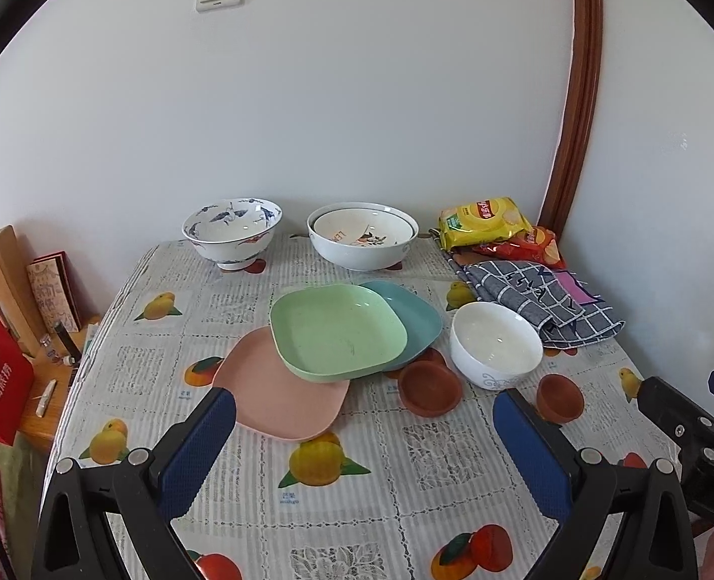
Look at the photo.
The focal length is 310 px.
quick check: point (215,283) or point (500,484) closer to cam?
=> point (500,484)
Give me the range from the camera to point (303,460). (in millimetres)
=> 266mm
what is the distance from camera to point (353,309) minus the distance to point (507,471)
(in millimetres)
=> 134mm
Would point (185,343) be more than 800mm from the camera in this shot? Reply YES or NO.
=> NO
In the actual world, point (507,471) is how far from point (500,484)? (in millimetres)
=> 18mm
